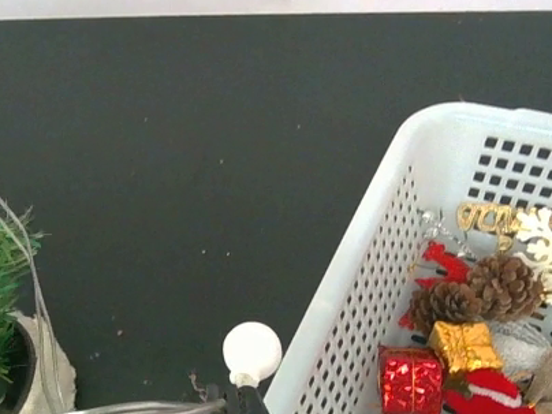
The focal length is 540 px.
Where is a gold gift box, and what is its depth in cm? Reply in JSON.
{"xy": [463, 345], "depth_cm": 32.0}
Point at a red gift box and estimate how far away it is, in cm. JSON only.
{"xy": [411, 372], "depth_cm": 31.3}
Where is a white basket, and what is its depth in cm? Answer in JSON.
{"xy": [458, 152], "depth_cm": 35.7}
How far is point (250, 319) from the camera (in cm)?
40.5
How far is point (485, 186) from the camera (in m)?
0.366
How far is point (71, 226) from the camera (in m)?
0.494
